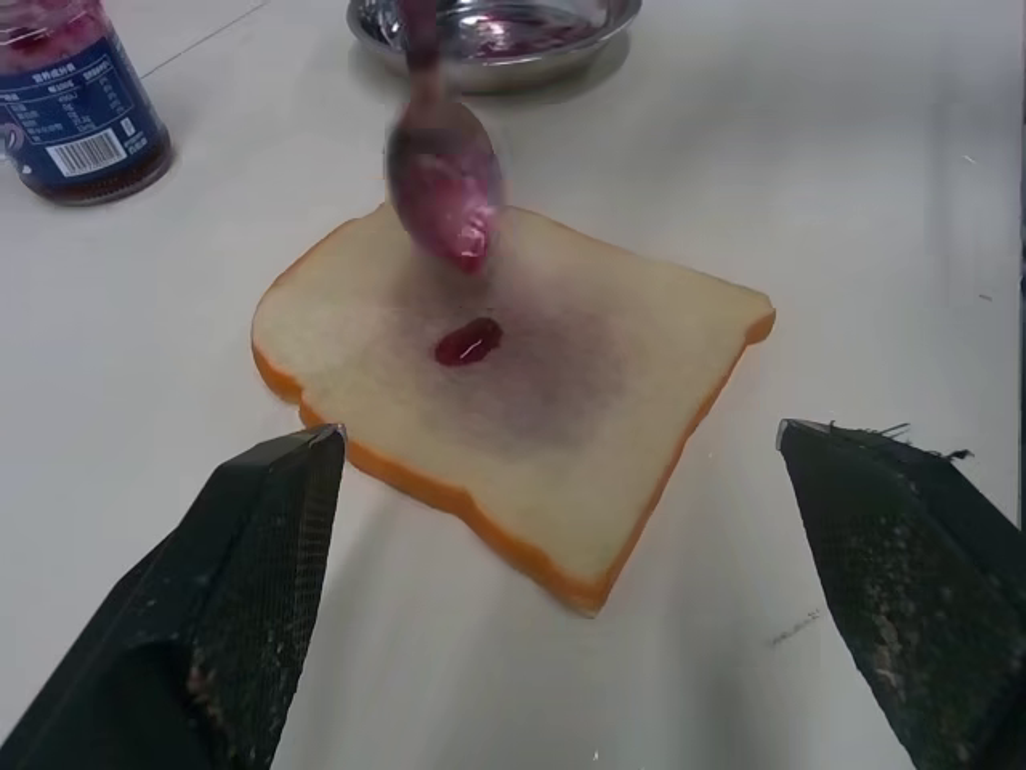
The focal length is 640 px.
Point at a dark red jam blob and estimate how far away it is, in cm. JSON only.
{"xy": [467, 344], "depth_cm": 17.8}
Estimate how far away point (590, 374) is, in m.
0.172
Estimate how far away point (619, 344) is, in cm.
17.8
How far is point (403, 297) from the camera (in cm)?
19.3
